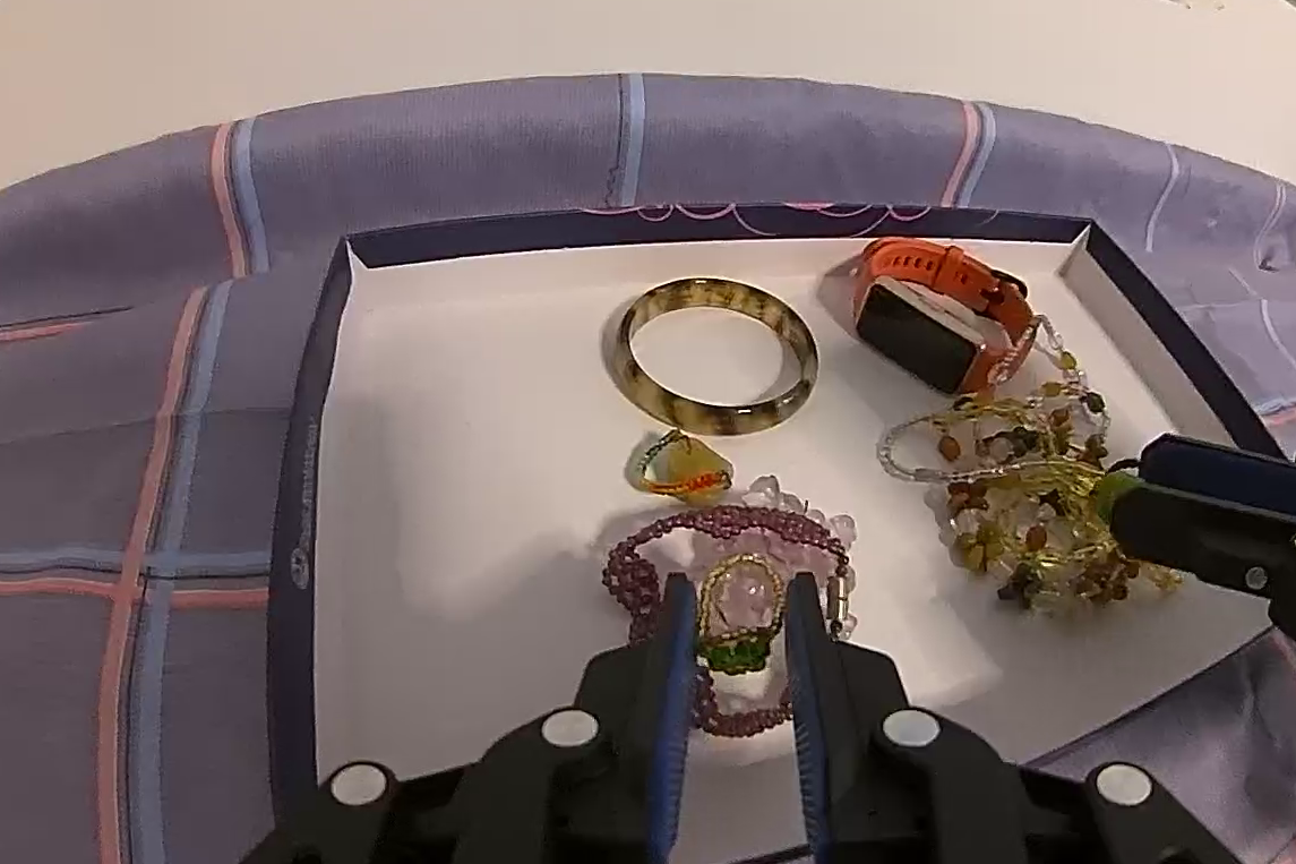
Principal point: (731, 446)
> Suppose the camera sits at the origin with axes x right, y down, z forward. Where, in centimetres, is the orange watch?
(5.2, -3.1, 21.8)
